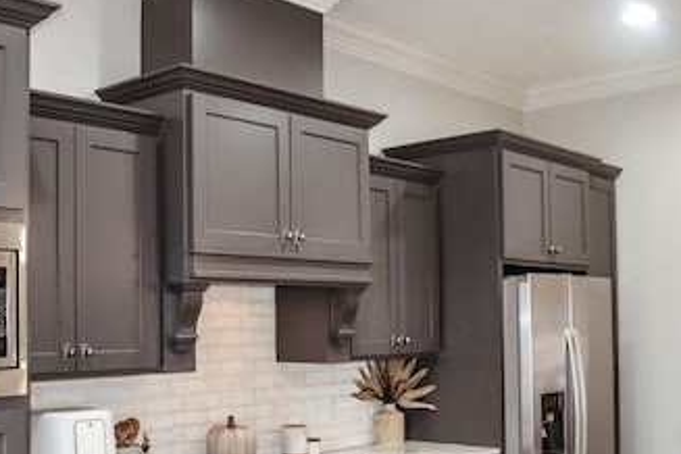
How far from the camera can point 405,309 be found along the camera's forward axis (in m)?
4.55

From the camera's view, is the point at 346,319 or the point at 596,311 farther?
the point at 596,311

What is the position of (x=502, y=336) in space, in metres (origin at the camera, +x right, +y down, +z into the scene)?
(0.79, 0.54, 4.55)

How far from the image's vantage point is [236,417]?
4.00 metres

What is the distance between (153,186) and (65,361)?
728 mm

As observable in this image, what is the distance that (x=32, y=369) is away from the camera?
9.50ft

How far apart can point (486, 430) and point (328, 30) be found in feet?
7.02

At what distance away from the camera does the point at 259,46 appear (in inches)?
150

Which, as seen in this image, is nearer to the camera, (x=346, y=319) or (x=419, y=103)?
(x=346, y=319)

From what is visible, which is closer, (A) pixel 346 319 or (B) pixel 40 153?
(B) pixel 40 153

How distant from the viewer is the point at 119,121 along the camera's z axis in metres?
3.24

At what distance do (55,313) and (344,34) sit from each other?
2.38 metres

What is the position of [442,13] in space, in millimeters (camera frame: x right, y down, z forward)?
(490, -1033, 4624)

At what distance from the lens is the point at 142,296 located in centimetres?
328

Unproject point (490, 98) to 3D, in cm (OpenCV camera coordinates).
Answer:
(93, -79, 593)

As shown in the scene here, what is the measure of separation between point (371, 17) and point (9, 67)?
7.96 ft

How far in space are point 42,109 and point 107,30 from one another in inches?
28.3

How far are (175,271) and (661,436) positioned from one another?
3519 millimetres

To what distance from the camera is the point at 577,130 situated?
603 centimetres

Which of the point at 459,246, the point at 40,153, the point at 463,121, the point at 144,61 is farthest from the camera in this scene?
the point at 463,121

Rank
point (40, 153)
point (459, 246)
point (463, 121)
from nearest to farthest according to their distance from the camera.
point (40, 153) < point (459, 246) < point (463, 121)

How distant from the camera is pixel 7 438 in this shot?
2.43 m

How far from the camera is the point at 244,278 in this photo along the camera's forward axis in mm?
3457
